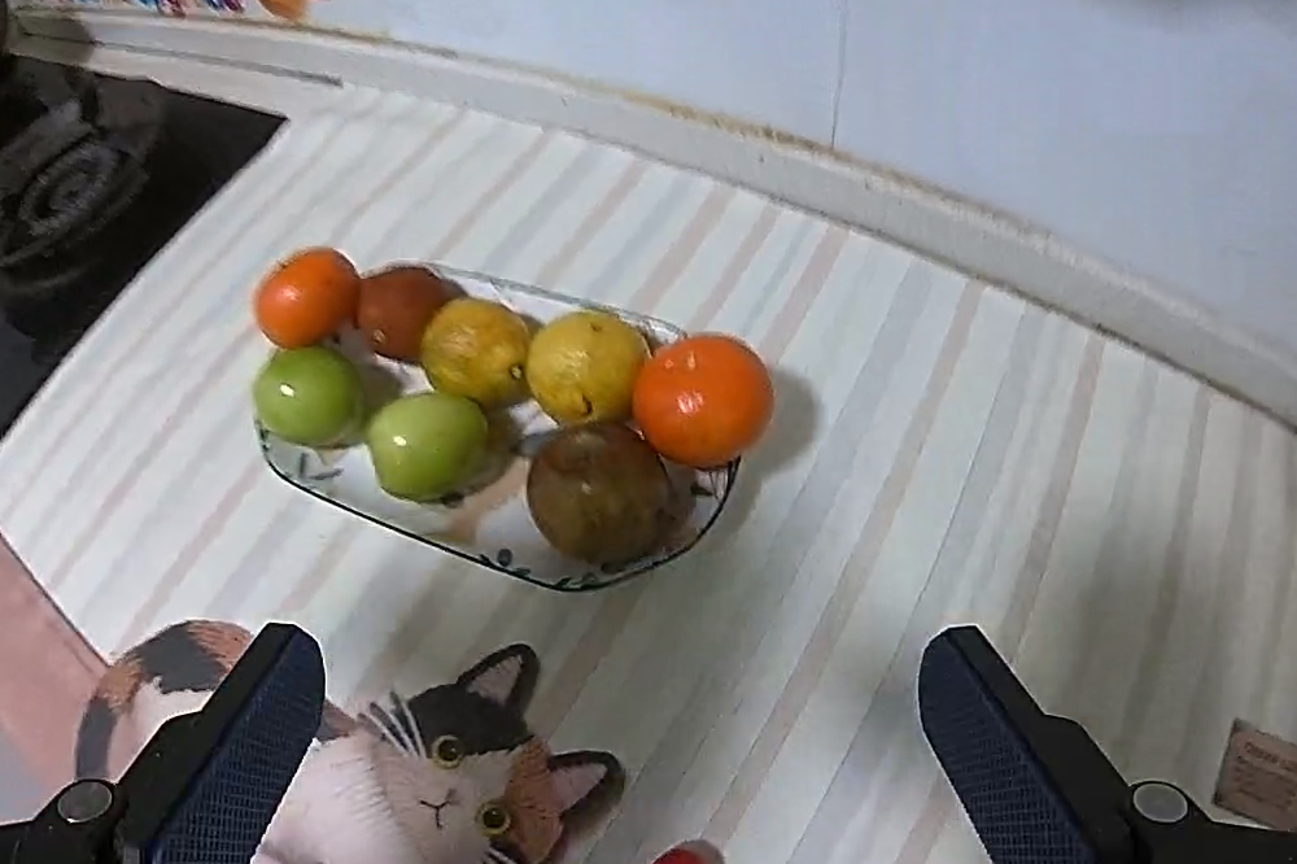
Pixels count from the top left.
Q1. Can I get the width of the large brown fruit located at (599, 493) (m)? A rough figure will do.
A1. ~0.07 meters

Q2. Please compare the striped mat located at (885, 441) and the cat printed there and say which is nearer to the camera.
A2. the cat printed there

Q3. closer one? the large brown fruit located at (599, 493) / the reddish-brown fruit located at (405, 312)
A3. the large brown fruit

